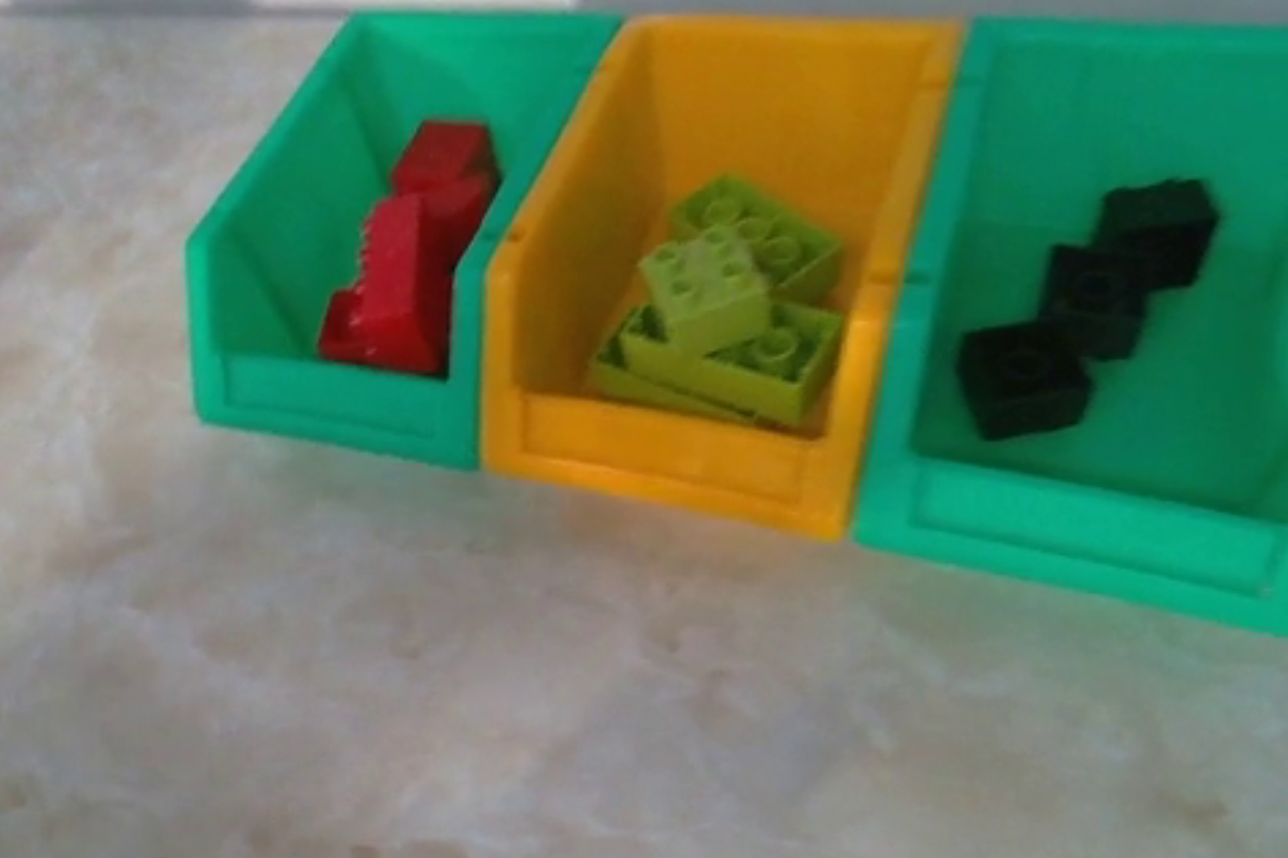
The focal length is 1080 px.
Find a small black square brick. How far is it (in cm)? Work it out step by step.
Location: (1022, 377)
Edge pixels: (1015, 326), (1034, 431)
Size in the image = √((1034 − 1015)² + (431 − 326)²) = 107 px
Actual size ≈ 3.6 cm
Depth = focal length × actual size ÷ size in the image = 1080 × 3.6 ÷ 107 = 36.3 cm
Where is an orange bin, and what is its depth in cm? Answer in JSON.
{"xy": [812, 107], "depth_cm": 38.9}
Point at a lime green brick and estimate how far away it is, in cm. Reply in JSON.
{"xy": [793, 249], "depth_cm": 39.1}
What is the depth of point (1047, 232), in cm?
38.7
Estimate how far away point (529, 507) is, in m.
0.386
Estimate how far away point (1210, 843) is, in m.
0.279
